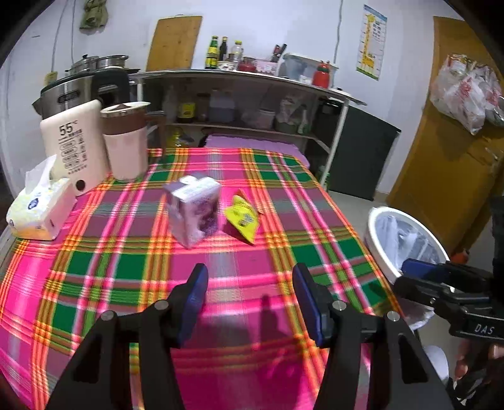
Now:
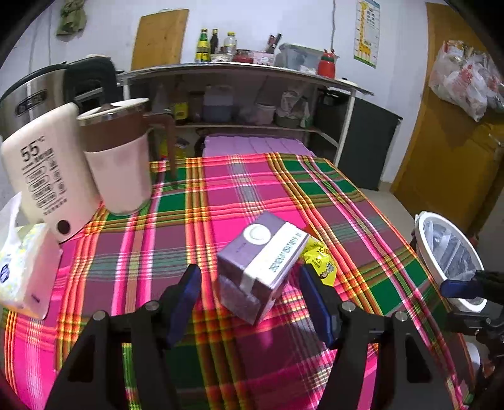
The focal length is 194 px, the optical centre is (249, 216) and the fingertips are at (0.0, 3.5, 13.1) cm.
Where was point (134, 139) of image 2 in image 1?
[137, 129]
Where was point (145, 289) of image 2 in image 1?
[127, 222]
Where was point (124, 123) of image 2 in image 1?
[132, 118]
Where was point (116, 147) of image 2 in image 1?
[125, 133]
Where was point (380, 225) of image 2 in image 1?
[323, 207]
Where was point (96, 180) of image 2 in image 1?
[109, 155]
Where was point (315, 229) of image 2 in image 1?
[258, 201]
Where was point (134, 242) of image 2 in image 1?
[128, 197]
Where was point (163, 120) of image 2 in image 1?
[158, 117]
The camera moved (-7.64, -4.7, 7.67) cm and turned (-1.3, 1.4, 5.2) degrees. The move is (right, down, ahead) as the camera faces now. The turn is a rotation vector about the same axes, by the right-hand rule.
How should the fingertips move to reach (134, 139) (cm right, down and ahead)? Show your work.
In image 1: (137, 129)
Lens distortion: too large to triangulate
Estimated depth: about 17.0 cm
Right of the camera: about -12.4 cm
Down from the camera: about -8.3 cm
Offset = (right, down, depth) - fingertips = (-12.4, -8.3, 17.0) - (0.0, 3.5, 13.1) = (-12.4, -11.8, 3.9) cm
Between the fingers? no
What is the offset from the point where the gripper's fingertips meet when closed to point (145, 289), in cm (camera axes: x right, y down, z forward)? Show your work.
In image 1: (127, 222)
Lens distortion: too large to triangulate
Estimated depth: about 14.6 cm
Right of the camera: about -9.3 cm
Down from the camera: about 6.5 cm
Offset = (right, down, depth) - fingertips = (-9.3, 6.5, 14.6) - (0.0, 3.5, 13.1) = (-9.3, 3.0, 1.5) cm
Between the fingers? no
